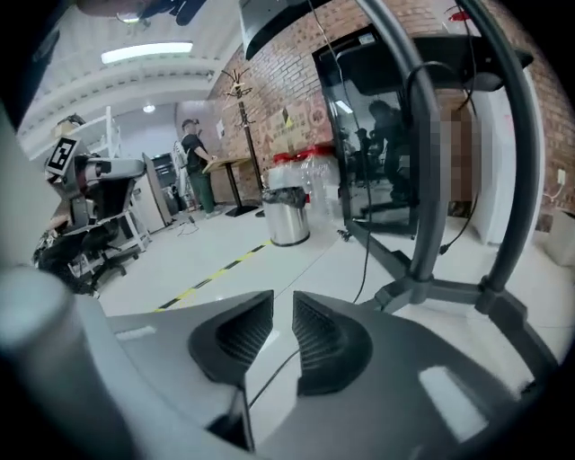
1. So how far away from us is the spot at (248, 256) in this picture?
About 69.3 centimeters
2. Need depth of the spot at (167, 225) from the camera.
About 261.6 centimeters
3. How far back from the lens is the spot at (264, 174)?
About 166.1 centimeters
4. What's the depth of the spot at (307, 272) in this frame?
About 49.6 centimeters
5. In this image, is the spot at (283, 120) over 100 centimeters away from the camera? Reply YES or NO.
NO
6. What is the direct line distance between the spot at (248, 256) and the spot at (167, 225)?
About 323.2 centimeters
